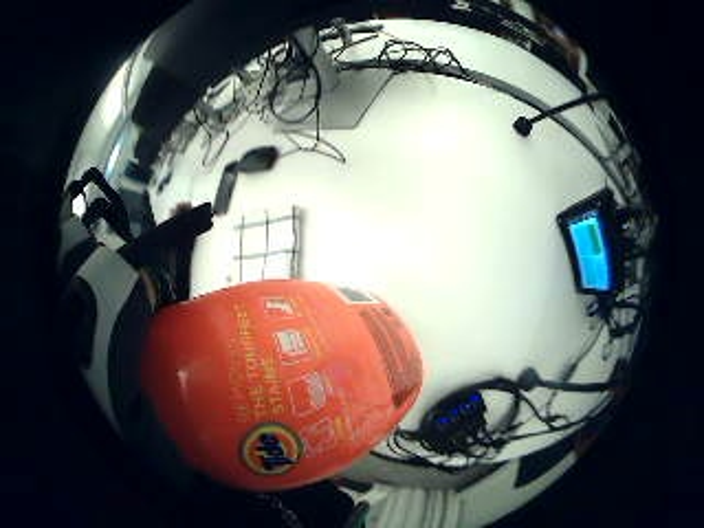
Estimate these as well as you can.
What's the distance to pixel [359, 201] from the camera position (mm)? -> ~231 mm
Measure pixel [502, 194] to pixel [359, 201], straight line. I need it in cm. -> ~21.1 cm
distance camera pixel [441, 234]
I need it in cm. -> ~20.1 cm
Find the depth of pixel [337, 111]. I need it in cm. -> ~24.7 cm
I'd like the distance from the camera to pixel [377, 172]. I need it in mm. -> ~228 mm
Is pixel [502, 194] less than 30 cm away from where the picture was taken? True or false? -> true
